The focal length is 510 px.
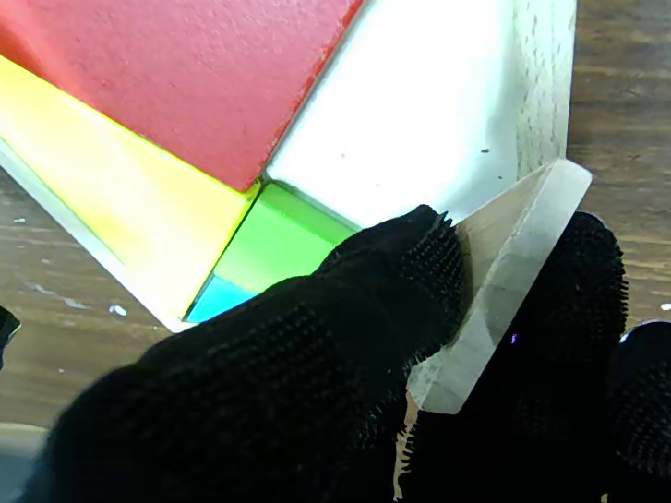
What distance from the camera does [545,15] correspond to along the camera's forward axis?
8.2cm

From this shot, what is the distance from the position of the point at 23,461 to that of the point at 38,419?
0.082 meters

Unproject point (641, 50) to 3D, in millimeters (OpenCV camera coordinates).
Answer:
(57, -37, 89)

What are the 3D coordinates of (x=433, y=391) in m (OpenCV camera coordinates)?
(0.021, 0.030, 0.104)

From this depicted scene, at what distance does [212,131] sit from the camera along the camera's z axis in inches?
4.98

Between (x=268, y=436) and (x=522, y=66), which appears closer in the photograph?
(x=268, y=436)

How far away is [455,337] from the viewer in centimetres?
10.1

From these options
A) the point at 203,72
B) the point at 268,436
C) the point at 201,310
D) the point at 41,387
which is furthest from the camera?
the point at 41,387

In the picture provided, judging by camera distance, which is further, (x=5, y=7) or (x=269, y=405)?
(x=5, y=7)

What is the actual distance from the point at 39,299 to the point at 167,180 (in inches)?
6.51

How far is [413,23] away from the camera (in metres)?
0.095

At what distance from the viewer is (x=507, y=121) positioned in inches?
4.02

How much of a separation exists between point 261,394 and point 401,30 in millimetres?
71

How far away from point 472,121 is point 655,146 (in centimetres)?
4.0

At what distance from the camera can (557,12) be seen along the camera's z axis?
8.1 centimetres

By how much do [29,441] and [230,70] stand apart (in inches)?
24.15

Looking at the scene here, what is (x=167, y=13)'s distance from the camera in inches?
4.17

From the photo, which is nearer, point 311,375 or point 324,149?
point 311,375

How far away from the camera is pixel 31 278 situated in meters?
0.252

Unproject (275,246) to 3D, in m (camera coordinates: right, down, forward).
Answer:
(-0.017, -0.001, 0.154)

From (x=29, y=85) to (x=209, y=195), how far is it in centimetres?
4.6

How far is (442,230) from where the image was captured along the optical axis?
0.327 ft

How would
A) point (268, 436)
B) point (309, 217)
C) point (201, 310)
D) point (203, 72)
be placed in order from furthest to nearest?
1. point (201, 310)
2. point (309, 217)
3. point (203, 72)
4. point (268, 436)
